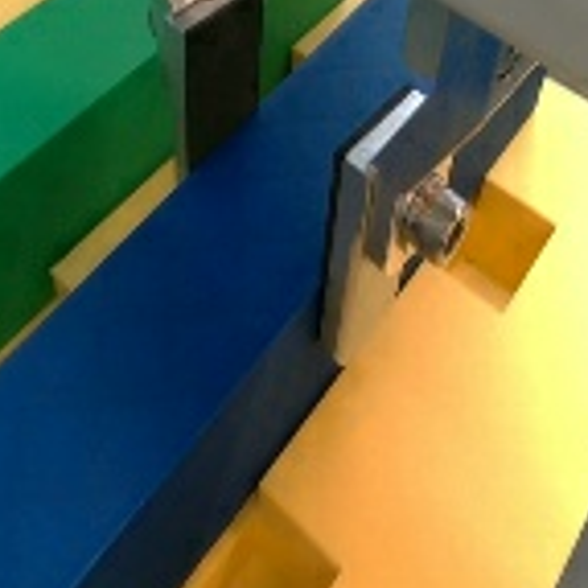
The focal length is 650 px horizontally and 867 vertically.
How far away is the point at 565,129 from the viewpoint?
21.1 cm

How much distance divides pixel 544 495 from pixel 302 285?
67mm

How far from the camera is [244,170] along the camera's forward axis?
14.4 centimetres

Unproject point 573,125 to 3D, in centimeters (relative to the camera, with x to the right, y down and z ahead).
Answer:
(8.7, -3.9, 21.3)

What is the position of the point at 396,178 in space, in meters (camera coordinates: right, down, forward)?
(0.017, -0.014, 0.113)

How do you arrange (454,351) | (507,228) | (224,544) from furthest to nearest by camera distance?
1. (507,228)
2. (454,351)
3. (224,544)

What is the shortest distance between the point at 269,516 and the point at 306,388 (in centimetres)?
2.4

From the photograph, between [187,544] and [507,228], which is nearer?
[187,544]

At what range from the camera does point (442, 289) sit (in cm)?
17.4

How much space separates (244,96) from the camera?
14.8 cm

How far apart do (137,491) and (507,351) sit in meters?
0.101

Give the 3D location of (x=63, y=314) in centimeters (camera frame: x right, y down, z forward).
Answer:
(-4.4, 0.3, 12.0)

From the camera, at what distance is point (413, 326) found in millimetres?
167

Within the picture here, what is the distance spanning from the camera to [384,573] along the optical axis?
0.133 metres

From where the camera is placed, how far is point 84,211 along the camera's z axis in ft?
0.564

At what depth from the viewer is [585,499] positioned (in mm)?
146

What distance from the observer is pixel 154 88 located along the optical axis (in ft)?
0.583

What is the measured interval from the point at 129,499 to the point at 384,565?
5.9 cm

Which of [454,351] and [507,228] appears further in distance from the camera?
[507,228]

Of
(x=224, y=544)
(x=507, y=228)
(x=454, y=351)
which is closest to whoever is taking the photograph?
(x=224, y=544)

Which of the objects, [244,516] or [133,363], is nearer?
[133,363]

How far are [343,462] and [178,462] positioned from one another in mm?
50
